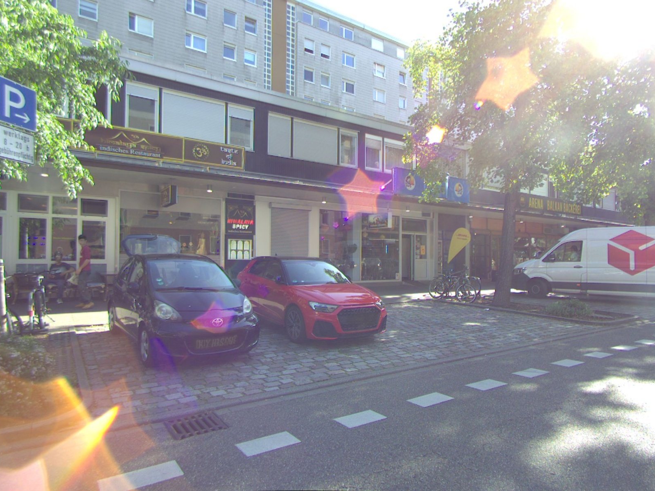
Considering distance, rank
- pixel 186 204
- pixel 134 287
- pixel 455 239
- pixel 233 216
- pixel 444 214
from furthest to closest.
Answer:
pixel 444 214 > pixel 455 239 > pixel 233 216 > pixel 186 204 > pixel 134 287

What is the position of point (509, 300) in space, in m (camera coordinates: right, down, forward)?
(5.72, 1.67, 13.04)

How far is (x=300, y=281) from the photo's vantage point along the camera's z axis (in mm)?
7302

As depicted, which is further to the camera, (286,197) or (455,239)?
(455,239)

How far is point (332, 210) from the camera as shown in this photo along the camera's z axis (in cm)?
1841

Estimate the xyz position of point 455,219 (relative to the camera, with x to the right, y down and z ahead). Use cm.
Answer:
(687, -134, 2215)

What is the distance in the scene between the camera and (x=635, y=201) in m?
17.4

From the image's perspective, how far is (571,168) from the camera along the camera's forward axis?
18.6 m

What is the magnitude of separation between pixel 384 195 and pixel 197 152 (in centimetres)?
726

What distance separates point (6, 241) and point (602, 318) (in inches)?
596

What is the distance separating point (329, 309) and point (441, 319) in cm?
375

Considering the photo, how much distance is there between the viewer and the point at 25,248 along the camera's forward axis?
35.3 feet

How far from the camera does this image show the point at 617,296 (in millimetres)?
15358

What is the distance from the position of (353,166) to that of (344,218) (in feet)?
7.25

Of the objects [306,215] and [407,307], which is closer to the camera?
[407,307]

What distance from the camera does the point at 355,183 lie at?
57.3 ft

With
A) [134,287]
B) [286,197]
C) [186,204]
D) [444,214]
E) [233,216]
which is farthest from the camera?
[444,214]

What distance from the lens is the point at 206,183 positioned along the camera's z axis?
41.3 ft

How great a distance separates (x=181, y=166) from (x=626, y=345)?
12.3 metres

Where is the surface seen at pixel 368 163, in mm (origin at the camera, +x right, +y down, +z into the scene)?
(1852, -3640, 18690)

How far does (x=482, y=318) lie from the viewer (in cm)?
965

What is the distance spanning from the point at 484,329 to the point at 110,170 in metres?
10.3

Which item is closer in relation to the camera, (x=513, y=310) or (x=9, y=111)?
(x=9, y=111)
